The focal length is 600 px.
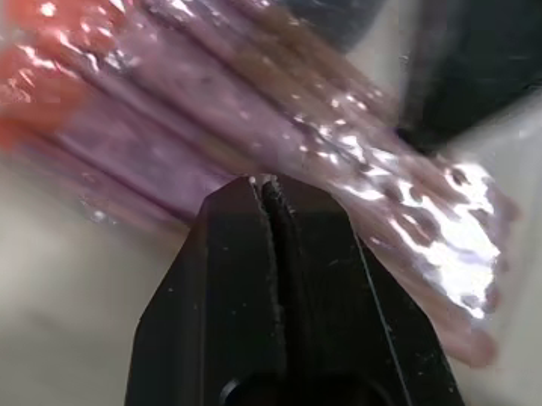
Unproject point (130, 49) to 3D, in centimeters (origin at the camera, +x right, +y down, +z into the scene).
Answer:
(-2.7, -3.0, 11.1)

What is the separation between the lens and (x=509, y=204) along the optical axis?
0.132 metres

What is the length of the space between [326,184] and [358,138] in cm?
1.2

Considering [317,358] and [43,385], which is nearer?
[317,358]

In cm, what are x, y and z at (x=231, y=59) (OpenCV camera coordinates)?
(-0.8, -2.8, 11.6)

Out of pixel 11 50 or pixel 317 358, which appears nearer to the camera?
pixel 317 358

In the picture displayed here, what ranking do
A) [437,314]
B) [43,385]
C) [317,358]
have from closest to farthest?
1. [317,358]
2. [43,385]
3. [437,314]

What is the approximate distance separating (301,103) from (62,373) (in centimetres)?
6.6

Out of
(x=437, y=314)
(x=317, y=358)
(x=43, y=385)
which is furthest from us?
(x=437, y=314)

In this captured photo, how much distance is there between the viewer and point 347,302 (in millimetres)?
65

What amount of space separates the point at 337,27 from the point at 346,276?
0.079 metres

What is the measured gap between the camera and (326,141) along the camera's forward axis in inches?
4.71

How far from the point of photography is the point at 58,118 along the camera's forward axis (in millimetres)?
105

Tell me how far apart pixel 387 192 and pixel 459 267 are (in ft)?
0.066

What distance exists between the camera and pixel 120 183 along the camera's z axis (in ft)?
0.348

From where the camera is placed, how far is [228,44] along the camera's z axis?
11.6cm

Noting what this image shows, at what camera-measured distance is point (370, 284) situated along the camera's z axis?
68 mm

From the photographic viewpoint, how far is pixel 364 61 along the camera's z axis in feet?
0.435

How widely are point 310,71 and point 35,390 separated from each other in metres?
0.078

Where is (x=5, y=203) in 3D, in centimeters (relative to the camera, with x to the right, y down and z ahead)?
(-4.6, 0.0, 10.0)

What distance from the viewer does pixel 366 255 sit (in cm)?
7.5

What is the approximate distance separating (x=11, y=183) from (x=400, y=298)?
0.069 meters

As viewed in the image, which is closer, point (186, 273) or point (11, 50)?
point (186, 273)
